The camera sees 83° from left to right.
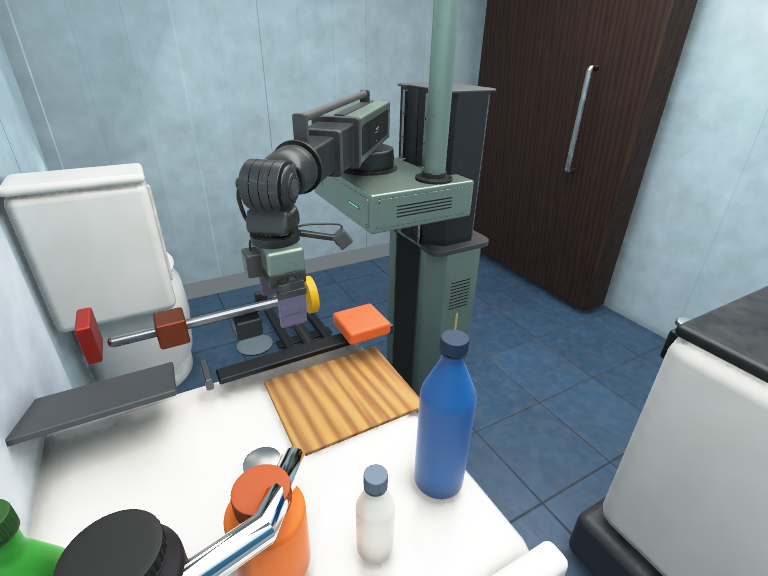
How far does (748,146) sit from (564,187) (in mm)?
820

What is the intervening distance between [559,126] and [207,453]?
2.468 m

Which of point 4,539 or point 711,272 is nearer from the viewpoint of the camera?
point 4,539

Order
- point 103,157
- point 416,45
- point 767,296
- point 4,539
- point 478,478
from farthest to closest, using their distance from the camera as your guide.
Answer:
point 416,45
point 103,157
point 478,478
point 767,296
point 4,539

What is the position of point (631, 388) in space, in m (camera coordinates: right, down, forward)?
(1.157, 0.470, 2.028)

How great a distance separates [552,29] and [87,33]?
234.1cm

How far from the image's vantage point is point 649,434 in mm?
1050

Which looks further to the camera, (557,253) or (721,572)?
(557,253)

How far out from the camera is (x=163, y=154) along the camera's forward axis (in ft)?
8.004

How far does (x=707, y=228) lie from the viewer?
208.0cm

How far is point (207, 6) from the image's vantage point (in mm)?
2243

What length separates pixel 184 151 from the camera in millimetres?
2484

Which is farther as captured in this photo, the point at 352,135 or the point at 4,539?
the point at 352,135

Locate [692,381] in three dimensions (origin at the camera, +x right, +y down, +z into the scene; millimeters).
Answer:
(662, 201, 931)

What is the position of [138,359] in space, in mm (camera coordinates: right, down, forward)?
(-984, 286, 1738)

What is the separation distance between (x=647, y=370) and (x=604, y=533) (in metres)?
1.167

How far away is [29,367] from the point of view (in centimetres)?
65.9

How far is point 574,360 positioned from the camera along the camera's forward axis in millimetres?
2203

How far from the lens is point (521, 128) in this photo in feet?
8.759

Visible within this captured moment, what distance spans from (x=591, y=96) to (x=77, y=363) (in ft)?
8.681

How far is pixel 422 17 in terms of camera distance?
2.811 m

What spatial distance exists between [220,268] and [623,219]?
8.059 feet

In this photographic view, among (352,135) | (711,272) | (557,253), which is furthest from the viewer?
(557,253)
